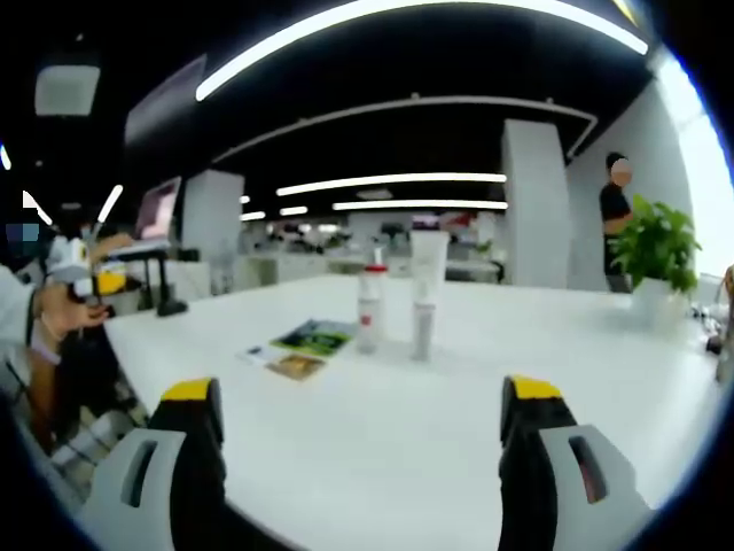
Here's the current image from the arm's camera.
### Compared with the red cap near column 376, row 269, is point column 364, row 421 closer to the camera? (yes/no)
yes

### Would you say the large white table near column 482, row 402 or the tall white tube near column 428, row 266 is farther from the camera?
the tall white tube

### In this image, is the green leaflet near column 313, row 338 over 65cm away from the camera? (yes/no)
no

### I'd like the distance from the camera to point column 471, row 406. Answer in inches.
8.4in

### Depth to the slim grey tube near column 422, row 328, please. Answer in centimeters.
32.3cm

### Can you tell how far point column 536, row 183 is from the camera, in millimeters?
2085mm

